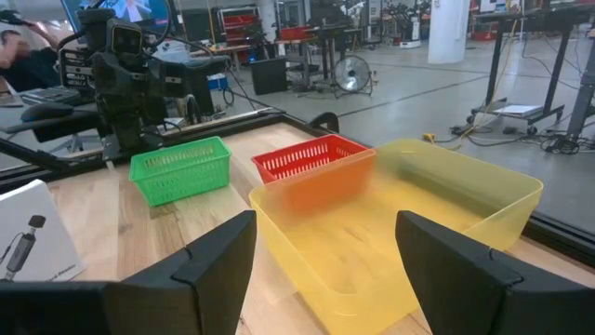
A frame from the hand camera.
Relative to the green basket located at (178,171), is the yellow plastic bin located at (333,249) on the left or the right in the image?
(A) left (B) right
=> B
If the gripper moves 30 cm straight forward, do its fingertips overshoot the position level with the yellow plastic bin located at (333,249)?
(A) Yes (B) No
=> A
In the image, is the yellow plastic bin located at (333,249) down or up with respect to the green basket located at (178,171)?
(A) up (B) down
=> B
